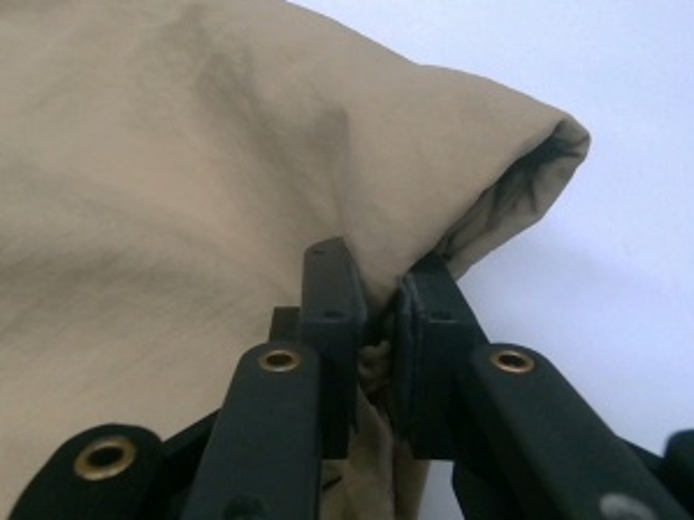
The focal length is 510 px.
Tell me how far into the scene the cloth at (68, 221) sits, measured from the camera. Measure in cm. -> 14.8 cm
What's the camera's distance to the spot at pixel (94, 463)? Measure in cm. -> 5.9 cm
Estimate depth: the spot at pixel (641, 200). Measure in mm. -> 177 mm
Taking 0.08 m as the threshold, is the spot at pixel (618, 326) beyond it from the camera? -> Yep
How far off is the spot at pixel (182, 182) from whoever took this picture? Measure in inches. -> 6.3 in
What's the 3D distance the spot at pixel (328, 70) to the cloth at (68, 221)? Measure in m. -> 0.089 m
